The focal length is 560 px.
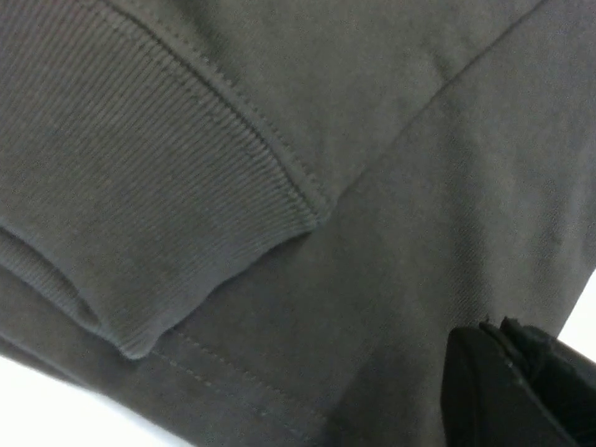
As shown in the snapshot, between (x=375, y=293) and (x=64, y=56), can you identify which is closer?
(x=64, y=56)

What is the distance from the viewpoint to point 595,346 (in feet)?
0.60

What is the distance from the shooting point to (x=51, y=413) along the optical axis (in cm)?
13.0

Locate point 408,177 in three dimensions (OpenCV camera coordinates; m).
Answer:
(0.029, -0.012, 0.149)

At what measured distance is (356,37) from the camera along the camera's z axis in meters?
0.13

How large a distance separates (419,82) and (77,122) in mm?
81

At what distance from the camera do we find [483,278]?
159 millimetres

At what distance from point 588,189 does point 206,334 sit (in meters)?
0.12

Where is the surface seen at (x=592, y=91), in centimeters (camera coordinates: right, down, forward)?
(8.3, -3.7, 16.2)

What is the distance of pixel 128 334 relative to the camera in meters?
0.13

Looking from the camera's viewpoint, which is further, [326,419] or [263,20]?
[326,419]

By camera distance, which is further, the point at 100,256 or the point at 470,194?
the point at 470,194

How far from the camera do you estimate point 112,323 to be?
0.409 feet

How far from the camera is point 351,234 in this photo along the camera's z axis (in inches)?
5.77

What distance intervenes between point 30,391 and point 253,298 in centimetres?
5.6

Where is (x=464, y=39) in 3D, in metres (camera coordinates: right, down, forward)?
(0.041, -0.046, 0.143)

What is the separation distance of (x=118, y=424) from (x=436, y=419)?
0.09 m

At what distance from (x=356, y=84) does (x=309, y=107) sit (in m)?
0.01

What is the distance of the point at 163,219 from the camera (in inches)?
4.91

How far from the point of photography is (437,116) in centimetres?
14.8
